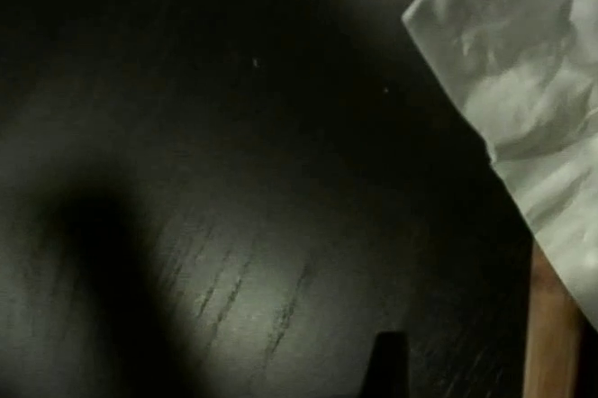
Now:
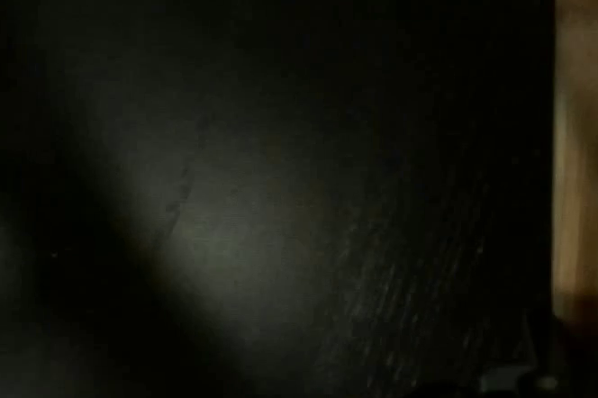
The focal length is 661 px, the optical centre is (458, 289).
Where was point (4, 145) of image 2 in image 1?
[129, 343]
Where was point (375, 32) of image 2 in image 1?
[390, 303]
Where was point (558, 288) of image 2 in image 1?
moved
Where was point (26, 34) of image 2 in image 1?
[158, 274]
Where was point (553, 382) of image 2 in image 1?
on the gripper
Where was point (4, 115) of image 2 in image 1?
[133, 324]
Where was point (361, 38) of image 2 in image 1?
[381, 305]
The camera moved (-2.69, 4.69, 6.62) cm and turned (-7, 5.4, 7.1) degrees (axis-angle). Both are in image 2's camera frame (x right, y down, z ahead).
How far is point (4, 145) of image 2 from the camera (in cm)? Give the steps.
In image 1: (129, 343)
Lens distortion: small
Without the rotation = (129, 343) rotated by (7, -5.4, -7.1) degrees = (55, 309)
Parallax in y = 309 − 145 = 164 px
Pixels from centre = 309 − 289 = 20 px
Depth = (focal length × move down − pixels from centre × move ahead) ÷ parallax = (661 × 4.69 − 20 × 6.62) ÷ 164 = (3100.09 − 132.4) ÷ 164 = 2967.69 ÷ 164 = 18.1 cm
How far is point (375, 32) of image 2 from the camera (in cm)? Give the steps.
In image 1: (390, 303)
Lens distortion: small
Without the rotation = (390, 303) rotated by (7, -5.4, -7.1) degrees = (323, 234)
Parallax in y = 234 − 32 = 202 px
Pixels from centre = 234 − 289 = -55 px
Depth = (focal length × move down − pixels from centre × move ahead) ÷ parallax = (661 × 4.69 − (-55) × 6.62) ÷ 202 = (3100.09 − (-364.1)) ÷ 202 = 3464.19 ÷ 202 = 17.1 cm
